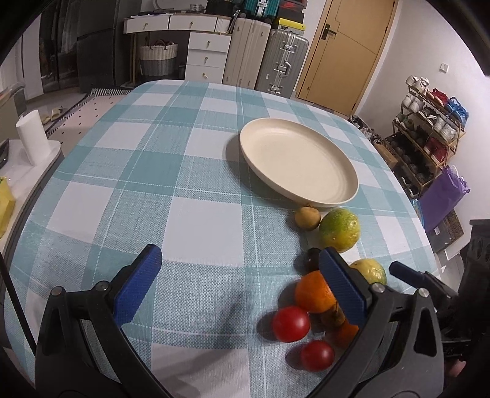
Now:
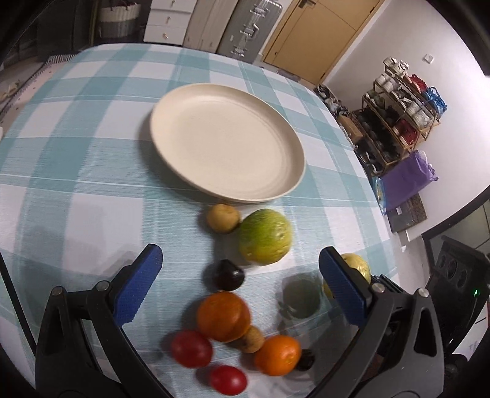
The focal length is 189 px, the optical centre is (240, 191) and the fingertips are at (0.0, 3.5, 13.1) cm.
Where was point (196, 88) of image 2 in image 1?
[264, 122]
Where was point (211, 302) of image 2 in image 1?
[305, 280]
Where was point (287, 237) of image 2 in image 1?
[358, 226]
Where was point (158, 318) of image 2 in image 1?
[259, 300]
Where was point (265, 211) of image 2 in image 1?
[339, 208]
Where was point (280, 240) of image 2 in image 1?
[354, 226]
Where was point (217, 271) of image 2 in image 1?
[308, 257]
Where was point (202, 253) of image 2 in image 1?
[292, 246]
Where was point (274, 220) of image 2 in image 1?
[348, 213]
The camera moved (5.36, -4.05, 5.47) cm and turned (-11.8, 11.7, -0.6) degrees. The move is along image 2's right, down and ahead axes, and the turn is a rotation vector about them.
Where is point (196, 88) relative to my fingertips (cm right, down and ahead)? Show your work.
In image 1: (264, 122)
Lens distortion: too large to triangulate
Estimated depth ≈ 25.2 cm
Right of the camera ≈ -6.7 cm
Down from the camera ≈ -15.7 cm
From the fingertips = (right, down, depth) − fingertips = (-6.7, -15.7, 25.2) − (0.0, 3.5, 13.1) = (-6.7, -19.2, 12.1) cm
Would the fingertips close on that exact spot? no
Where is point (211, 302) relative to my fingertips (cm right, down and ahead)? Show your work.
In image 1: (305, 280)
Lens distortion: significant, but it mostly cancels in the depth
Without the rotation = (305, 280) rotated by (11.8, -11.7, 0.6) degrees = (260, 234)
Shift in y = 234 − 302 = -68 px
Pixels from centre = 234 − 191 = 43 px
Depth = (focal length × move down − pixels from centre × move ahead) ÷ shift = (189 × (-4.05) − 43 × 5.47) ÷ (-68) = (-765.45 − 235.21) ÷ (-68) = -1000.66 ÷ (-68) = 14.7 cm
Right of the camera ≈ -2.6 cm
Down from the camera ≈ 9.9 cm
From the fingertips = (right, down, depth) − fingertips = (-2.6, 9.9, 14.7) − (0.0, 3.5, 13.1) = (-2.6, 6.4, 1.6) cm
Would the fingertips close on that exact spot? no
